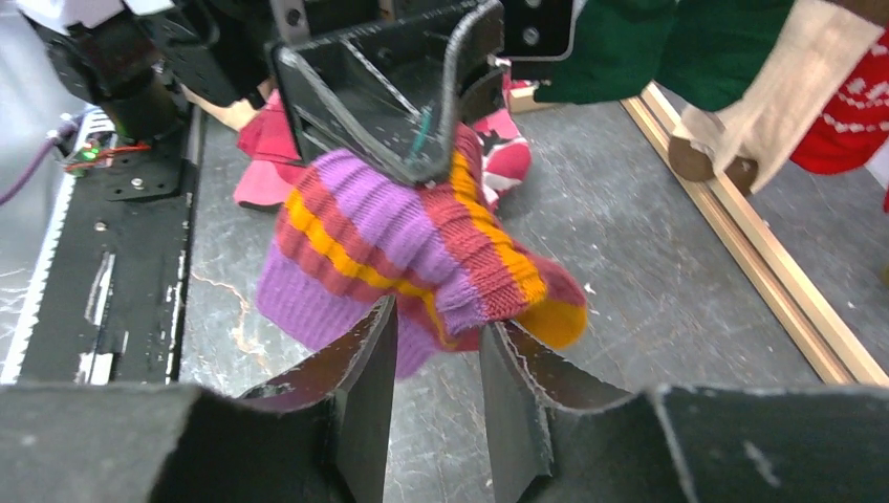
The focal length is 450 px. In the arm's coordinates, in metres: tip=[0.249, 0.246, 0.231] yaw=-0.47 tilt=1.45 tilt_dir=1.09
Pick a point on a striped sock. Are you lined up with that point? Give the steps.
Striped sock: at (397, 241)
Spot straight below the gripper: (437, 303)
Gap right in the image ≈ -0.013 m
Gap up in the image ≈ 0.007 m
Image right, in the arm's axes = (cos(yaw), sin(yaw)) = (cos(-0.47), sin(-0.47)) = (0.892, -0.453)
Image up, in the arm's axes = (-sin(yaw), cos(yaw)) = (0.453, 0.892)
Move = gap right × image right + gap up × image up = -0.013 × (0.892, -0.453) + 0.007 × (0.453, 0.892) = (-0.008, 0.012) m
Goal = tip + move = (0.249, 0.246) + (-0.008, 0.012) = (0.241, 0.258) m
Distance to move = √((-0.008)² + 0.012²) = 0.014 m
Lined up (within 0.02 m)? 0.014 < 0.02, so yes
